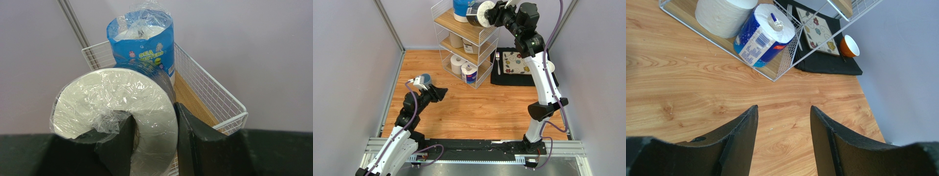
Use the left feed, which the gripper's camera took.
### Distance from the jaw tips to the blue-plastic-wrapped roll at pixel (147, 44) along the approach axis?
roughly 0.111 m

